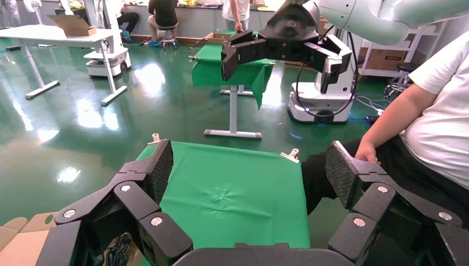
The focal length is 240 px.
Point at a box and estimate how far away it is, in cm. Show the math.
Location: (73, 25)
Endpoints: (71, 15), (71, 35)
Size in pixels = 35 − 15 = 20 px
Real size ≈ 22.0 cm
Distance = focal length × real size ÷ size in pixels = 240 × 22.0 ÷ 20 = 264.0 cm
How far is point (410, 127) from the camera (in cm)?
73.0
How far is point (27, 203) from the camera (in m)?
1.70
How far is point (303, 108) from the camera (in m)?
2.54
